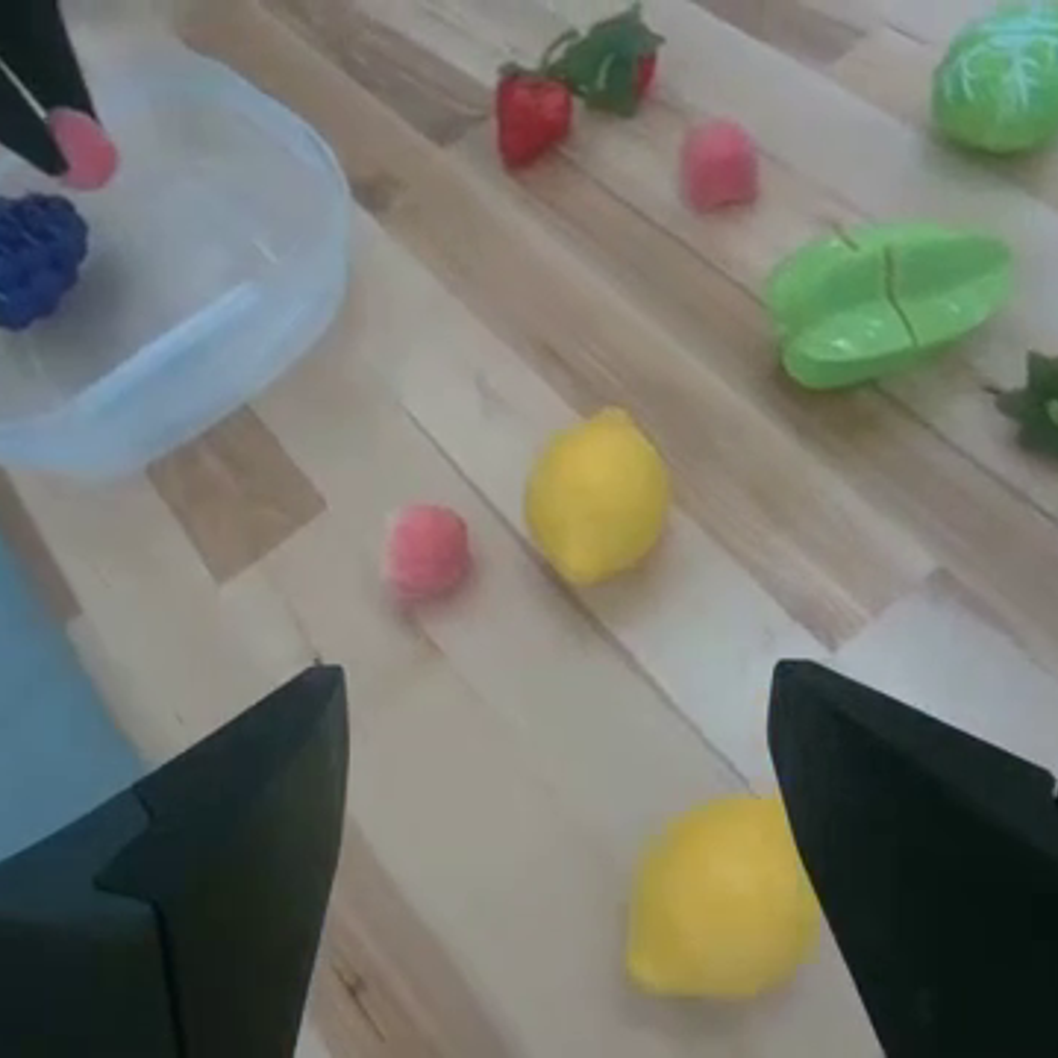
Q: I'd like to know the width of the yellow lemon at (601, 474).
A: 4 cm
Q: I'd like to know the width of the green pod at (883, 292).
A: 5 cm
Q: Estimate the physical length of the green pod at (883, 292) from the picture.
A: 7 cm
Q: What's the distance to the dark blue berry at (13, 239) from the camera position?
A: 37 cm
